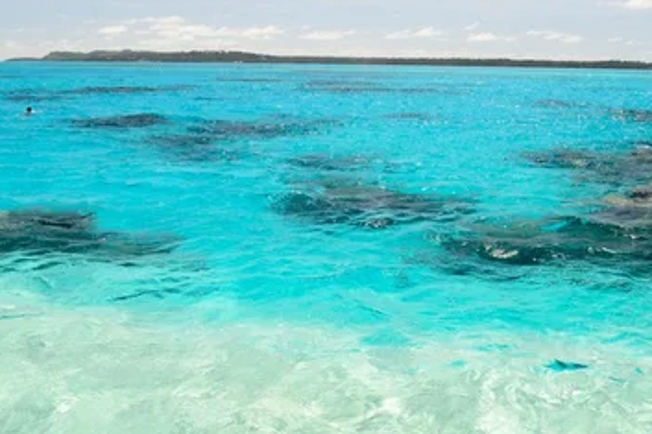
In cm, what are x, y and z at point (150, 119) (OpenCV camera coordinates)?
(-1097, -620, 4271)

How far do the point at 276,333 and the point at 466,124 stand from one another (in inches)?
1391

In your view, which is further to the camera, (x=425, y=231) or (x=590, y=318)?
(x=425, y=231)

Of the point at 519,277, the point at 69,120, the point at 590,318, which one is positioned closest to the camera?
the point at 590,318

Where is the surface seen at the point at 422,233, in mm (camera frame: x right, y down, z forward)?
(2129, 359, 14751)

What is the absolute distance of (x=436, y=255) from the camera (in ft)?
43.0

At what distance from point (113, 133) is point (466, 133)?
18625 millimetres

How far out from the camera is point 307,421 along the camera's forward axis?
7.22 meters

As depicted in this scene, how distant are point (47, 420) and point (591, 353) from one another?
6.49 meters

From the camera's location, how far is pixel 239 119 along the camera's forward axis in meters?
44.3

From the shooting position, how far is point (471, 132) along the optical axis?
3758 centimetres

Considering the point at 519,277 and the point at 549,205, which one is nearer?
the point at 519,277

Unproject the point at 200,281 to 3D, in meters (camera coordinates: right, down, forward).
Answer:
(-2.17, 1.10, 12.04)

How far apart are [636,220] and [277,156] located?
50.7 ft

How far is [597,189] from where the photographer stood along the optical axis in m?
18.9

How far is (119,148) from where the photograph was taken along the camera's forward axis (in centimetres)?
2907

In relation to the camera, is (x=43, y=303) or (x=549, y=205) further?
(x=549, y=205)

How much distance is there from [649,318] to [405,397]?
14.6 feet

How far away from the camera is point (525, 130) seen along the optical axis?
38.3 metres

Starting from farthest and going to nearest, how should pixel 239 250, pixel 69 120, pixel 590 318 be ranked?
pixel 69 120 → pixel 239 250 → pixel 590 318

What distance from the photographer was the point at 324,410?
743 cm

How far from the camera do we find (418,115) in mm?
49834

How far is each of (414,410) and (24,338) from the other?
17.7 feet
